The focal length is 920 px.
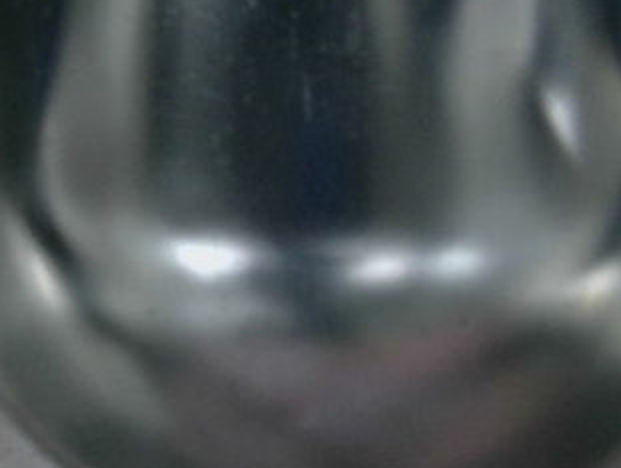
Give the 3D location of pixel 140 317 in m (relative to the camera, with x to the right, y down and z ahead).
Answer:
(-0.016, 0.008, 0.086)

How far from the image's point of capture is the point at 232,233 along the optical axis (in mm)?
84

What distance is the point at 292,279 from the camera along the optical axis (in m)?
0.09

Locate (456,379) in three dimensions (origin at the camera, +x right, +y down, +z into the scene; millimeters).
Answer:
(14, 14, 88)

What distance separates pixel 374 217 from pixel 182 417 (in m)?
0.03

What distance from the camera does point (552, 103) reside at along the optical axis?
0.09 m

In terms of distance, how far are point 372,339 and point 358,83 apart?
0.02m

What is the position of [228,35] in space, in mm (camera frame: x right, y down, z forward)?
(-7, -18, 83)

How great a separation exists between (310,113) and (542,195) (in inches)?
0.93

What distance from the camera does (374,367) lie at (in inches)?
3.42

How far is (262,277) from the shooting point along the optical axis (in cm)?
8.5

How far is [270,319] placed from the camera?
3.37 inches

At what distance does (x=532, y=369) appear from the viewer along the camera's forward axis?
0.09 metres

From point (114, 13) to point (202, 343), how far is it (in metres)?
0.03

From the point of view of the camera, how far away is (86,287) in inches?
3.43

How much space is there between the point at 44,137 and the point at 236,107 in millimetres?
19

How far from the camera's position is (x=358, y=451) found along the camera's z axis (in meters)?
0.09
